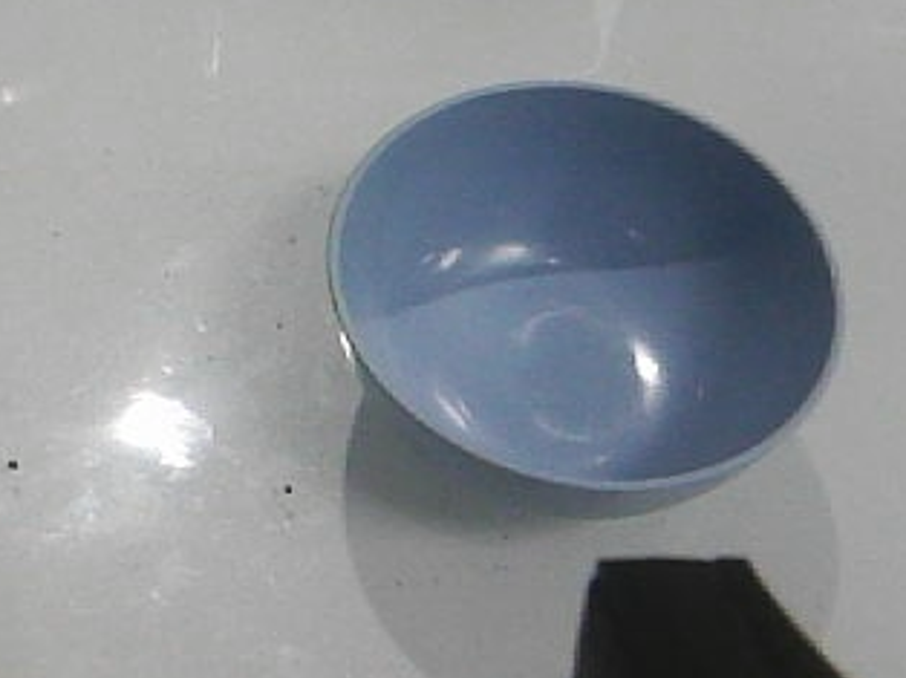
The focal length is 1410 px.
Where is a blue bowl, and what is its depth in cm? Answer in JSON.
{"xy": [575, 278], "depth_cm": 43.3}
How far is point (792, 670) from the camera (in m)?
0.095
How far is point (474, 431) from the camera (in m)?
0.406
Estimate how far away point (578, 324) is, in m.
0.426
